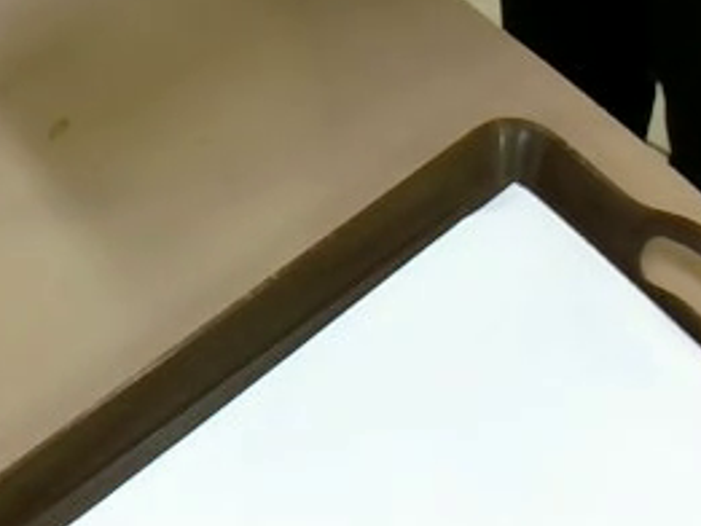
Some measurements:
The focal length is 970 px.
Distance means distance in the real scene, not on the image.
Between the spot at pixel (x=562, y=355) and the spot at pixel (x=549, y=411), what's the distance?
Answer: 2.9 centimetres.
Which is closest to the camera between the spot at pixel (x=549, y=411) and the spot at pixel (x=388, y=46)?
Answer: The spot at pixel (x=549, y=411).
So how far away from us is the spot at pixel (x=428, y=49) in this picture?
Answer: 55.7 centimetres.
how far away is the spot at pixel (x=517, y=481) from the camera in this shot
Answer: 42.0 centimetres.
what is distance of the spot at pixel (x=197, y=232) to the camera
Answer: 52.0 centimetres.
